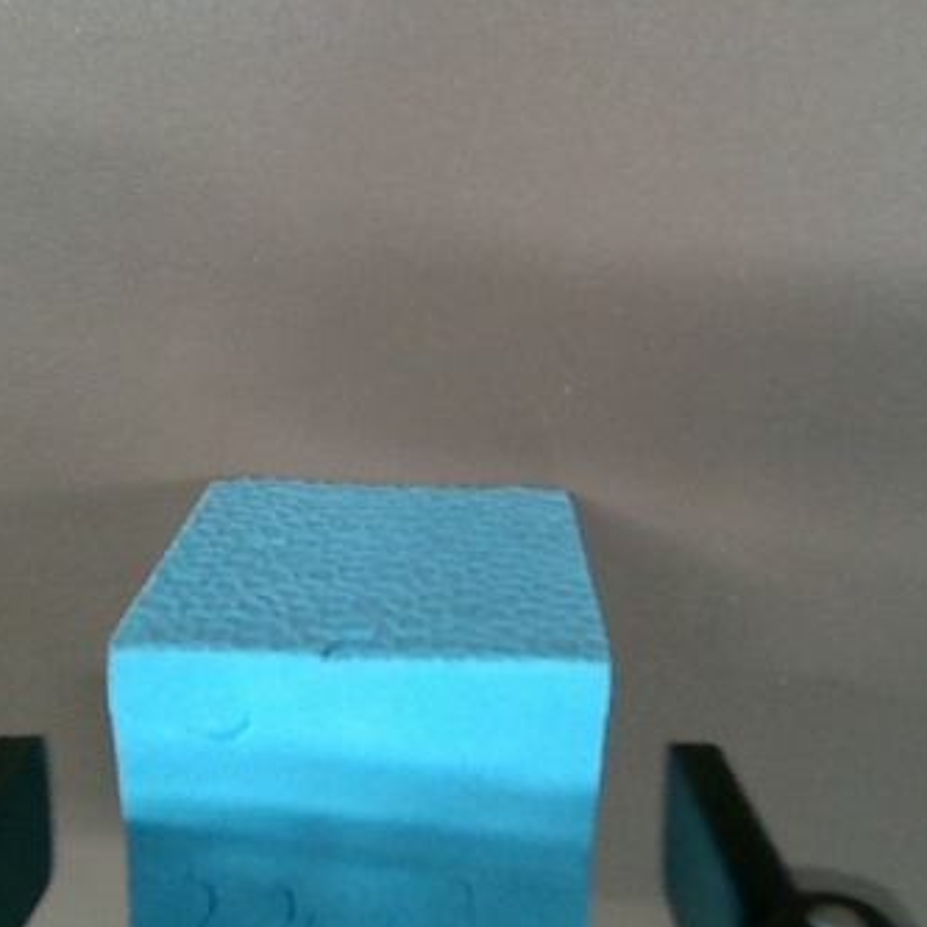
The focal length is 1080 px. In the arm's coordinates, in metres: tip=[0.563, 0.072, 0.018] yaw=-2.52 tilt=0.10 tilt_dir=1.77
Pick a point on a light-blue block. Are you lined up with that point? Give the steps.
Light-blue block: at (360, 672)
Spot straight below the gripper: (367, 769)
Gap right in the image ≈ 0.004 m
Gap up in the image ≈ 0.034 m
Image right, in the arm's axes = (cos(yaw), sin(yaw)) = (cos(-2.52), sin(-2.52)) = (-0.813, -0.582)
Image up, in the arm's axes = (-sin(yaw), cos(yaw)) = (0.582, -0.813)
Move = gap right * image right + gap up * image up = 0.004 * (-0.813, -0.582) + 0.034 * (0.582, -0.813) = (0.017, -0.030) m
New position = tip + move = (0.563, 0.072) + (0.017, -0.030) = (0.580, 0.042) m
Length of the move = sqrt(0.017^2 + (-0.030)^2) = 0.034 m
Lined up (within 0.02 m)? 0.034 >= 0.02, so no
